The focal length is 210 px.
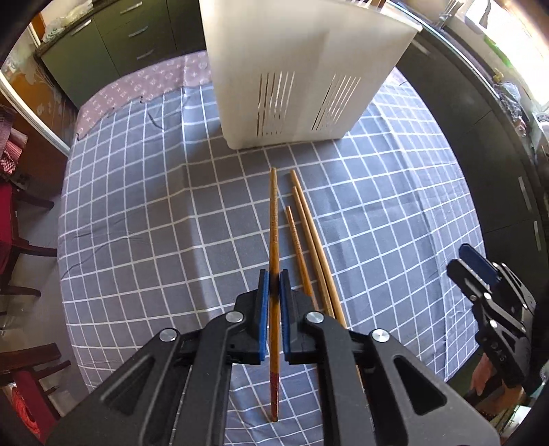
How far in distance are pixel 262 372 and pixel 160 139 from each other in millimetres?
258

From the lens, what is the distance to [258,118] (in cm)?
15.7

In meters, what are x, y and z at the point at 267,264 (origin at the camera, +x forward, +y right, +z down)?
(0.178, -0.004, 0.034)

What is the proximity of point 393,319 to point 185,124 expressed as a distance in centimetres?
30.6

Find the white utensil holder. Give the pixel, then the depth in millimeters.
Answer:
(302, 75), 115 millimeters

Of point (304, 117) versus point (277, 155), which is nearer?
point (304, 117)

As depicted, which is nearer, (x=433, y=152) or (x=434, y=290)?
(x=434, y=290)

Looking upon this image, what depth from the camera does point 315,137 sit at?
0.669ft

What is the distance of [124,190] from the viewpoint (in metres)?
0.180

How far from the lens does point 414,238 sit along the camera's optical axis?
19.7 cm

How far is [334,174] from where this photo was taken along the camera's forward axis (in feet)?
0.667

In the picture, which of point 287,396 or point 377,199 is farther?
point 377,199

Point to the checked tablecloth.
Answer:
(154, 205)

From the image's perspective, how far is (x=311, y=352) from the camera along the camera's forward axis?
2.59 inches

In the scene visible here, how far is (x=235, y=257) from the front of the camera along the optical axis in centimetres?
17.7

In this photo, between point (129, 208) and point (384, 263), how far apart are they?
0.261 metres

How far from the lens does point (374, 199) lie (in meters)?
0.202

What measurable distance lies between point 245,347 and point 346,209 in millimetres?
163

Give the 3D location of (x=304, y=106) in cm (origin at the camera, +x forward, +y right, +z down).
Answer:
(14.9, 2.6, -9.5)
